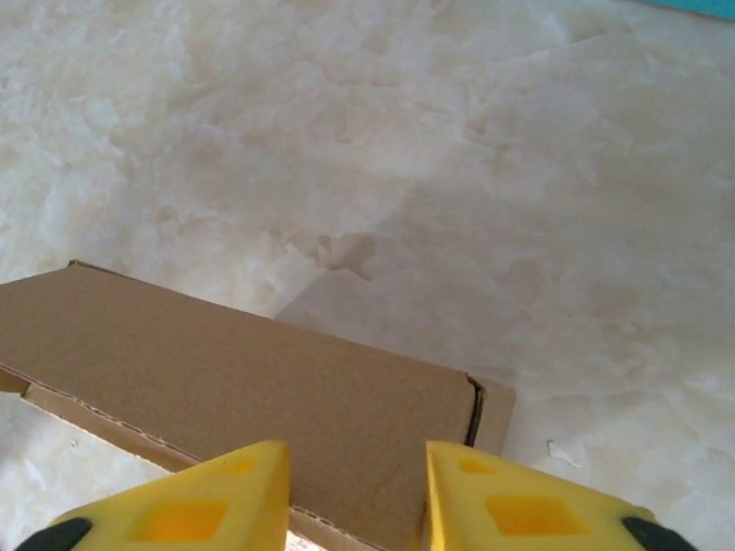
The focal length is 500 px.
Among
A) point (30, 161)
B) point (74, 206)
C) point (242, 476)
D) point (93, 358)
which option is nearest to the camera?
point (242, 476)

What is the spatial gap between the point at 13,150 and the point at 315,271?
332mm

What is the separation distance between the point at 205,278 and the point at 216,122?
0.393 feet

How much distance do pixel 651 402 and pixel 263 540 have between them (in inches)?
9.09

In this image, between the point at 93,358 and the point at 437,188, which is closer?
the point at 93,358

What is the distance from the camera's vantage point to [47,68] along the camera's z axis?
452 millimetres

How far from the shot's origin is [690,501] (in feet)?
0.749

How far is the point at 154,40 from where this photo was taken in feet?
1.360

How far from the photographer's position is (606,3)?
297 mm

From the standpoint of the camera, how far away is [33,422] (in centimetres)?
35.9

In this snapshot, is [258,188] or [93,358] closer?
[93,358]

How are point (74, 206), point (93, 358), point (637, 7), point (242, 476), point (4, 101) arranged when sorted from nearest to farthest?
point (242, 476), point (93, 358), point (637, 7), point (74, 206), point (4, 101)

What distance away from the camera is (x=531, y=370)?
0.861ft

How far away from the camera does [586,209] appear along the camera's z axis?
27.3cm

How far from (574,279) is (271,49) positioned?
10.59 inches

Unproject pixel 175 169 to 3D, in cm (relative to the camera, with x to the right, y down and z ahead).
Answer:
(-14.4, -8.0, 37.3)

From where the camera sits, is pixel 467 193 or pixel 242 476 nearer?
pixel 242 476

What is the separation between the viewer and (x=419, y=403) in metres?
0.125

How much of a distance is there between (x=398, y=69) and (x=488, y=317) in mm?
174

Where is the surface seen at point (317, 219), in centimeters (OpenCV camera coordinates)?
(-3.2, -3.6, 32.4)

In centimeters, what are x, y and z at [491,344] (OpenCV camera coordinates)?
(6.6, 3.7, 27.2)

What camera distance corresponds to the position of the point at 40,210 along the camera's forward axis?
0.410 m

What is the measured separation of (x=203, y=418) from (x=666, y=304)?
0.228 m
